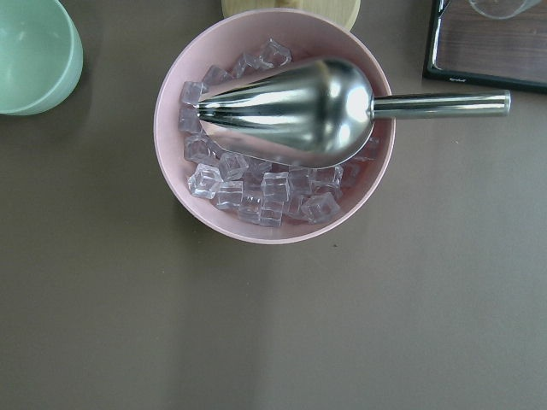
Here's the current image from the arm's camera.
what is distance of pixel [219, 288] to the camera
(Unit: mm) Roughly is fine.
407 mm
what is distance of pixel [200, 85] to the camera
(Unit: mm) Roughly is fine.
348 mm
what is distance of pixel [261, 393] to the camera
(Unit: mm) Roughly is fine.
393 mm
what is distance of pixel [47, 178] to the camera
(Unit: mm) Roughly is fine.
434 mm
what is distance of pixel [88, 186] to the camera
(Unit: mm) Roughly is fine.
429 mm
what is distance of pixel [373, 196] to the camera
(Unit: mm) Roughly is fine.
405 mm
